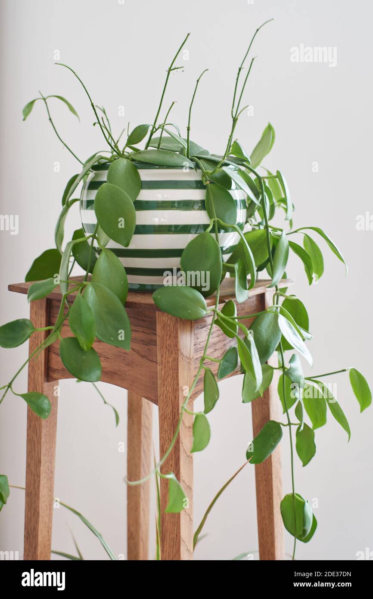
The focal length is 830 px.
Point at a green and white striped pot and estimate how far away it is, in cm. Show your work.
Location: (160, 221)
Endpoints: (84, 229), (245, 211)
Apparent span = √((245 − 84)² + (229 − 211)²) = 162 px
Actual span ≈ 16.9 cm
Distance = focal length × actual span / apparent span = 830 × 16.9 / 162 = 86.6 cm
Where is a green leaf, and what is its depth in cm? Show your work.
Location: (109, 316)
Endpoints: (92, 282), (124, 348)
Apparent span = √((124 − 92)² + (348 − 282)²) = 73 px
Actual span ≈ 7.2 cm
Distance = focal length × actual span / apparent span = 830 × 7.2 / 73 = 81.9 cm
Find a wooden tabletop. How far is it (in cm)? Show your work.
Location: (147, 295)
Endpoints: (10, 290), (290, 283)
Apparent span = √((290 − 10)² + (290 − 283)²) = 280 px
Actual span ≈ 31.3 cm
Distance = focal length × actual span / apparent span = 830 × 31.3 / 280 = 92.8 cm
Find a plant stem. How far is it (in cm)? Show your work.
Location: (280, 346)
Endpoints: (253, 170), (292, 556)
Apparent span = √((292 − 253)² + (556 − 170)²) = 388 px
Actual span ≈ 40.1 cm
Distance = focal length × actual span / apparent span = 830 × 40.1 / 388 = 85.8 cm
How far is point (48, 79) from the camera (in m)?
1.299
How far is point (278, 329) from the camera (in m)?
0.843
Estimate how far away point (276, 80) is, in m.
1.246
